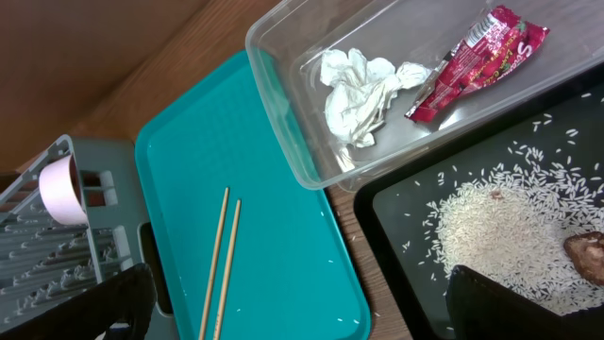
[request] Guess how far the red wrapper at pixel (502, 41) is from the lens. Answer in a sentence.
[reply] The image puts the red wrapper at a depth of 28.5 cm.
[request] Still short of the chopstick at pixel (225, 199) after the jaws advance 50 cm straight ahead?
[reply] no
[request] From the wrist cam's point of view, where is the red wrapper relative to the gripper's aim, horizontally and vertically? Answer in a sentence.
[reply] For a straight-on approach to the red wrapper, shift the end effector 19.0 cm right and 6.2 cm up.
[request] Along the direction of approach, how far does the white tissue lie ahead of the tips? Answer in a sentence.
[reply] Moving straight along its axis, the tool tip reaches the level of the white tissue after 28.1 cm.
[request] Is the white tissue sitting left or right of the fingertips? Answer in a sentence.
[reply] In the photo, the white tissue is found to the right of the gripper.
[request] Figure out whether the black tray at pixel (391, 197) lies left or right of the hand. Answer in a sentence.
[reply] Relative to the end effector, the black tray falls on the right.
[request] How far ahead of the fingertips, along the approach axis, is the black tray? Answer in a sentence.
[reply] The along-axis distance from the fingertips to the black tray works out to 22.5 cm.
